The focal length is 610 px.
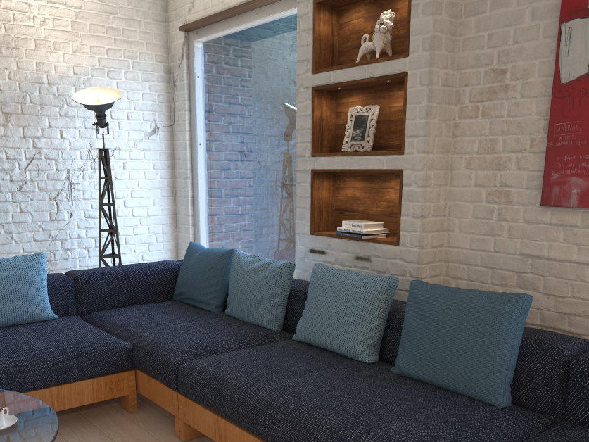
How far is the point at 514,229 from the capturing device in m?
2.81

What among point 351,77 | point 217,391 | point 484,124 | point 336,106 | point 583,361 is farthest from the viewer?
point 336,106

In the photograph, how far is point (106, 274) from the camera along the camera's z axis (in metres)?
3.84

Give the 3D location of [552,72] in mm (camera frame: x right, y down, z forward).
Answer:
(1053, -593, 2674)

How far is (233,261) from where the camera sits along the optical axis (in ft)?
11.9

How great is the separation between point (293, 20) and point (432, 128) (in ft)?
5.01

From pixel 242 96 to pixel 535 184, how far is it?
95.4 inches

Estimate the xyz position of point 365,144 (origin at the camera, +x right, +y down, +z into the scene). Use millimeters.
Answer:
(374, -394, 3362)

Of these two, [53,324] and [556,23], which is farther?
[53,324]

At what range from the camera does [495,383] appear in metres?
2.18

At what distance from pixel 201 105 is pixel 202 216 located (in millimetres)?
850

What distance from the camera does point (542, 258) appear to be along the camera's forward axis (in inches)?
106

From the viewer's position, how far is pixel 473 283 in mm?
2969

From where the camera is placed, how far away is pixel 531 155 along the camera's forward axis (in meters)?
2.74

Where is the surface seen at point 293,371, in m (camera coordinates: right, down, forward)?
(0.00, 0.63, 2.53)

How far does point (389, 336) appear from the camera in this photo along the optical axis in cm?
276

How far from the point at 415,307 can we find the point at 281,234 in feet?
6.12

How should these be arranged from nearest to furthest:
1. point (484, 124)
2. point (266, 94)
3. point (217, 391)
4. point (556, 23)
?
point (217, 391)
point (556, 23)
point (484, 124)
point (266, 94)

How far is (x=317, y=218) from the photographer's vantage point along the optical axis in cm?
363

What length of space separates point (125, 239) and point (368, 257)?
2.44m

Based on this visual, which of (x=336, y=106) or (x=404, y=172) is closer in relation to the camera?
(x=404, y=172)

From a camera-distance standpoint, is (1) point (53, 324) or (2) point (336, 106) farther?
(2) point (336, 106)

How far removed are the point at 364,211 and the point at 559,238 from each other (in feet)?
3.77
